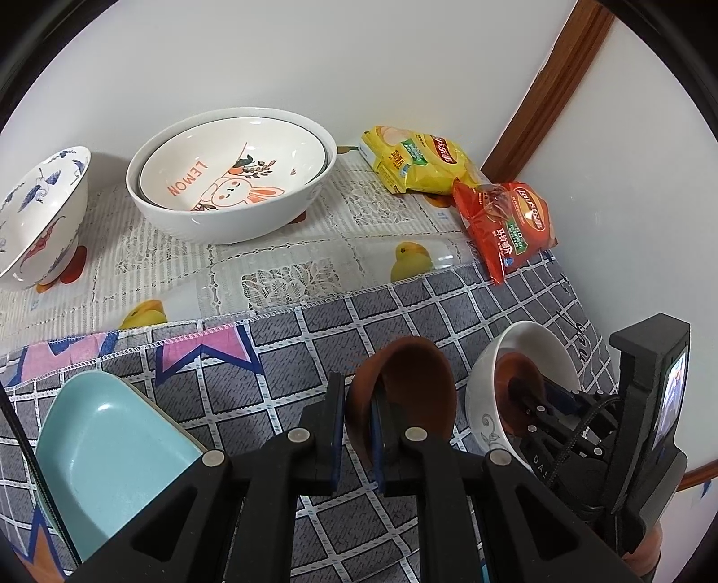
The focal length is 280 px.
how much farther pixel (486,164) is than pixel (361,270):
0.27 m.
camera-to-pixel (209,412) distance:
0.16 m.
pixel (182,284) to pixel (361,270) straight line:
0.15 m.
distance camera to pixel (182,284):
0.19 m.
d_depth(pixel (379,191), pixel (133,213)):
0.10 m.
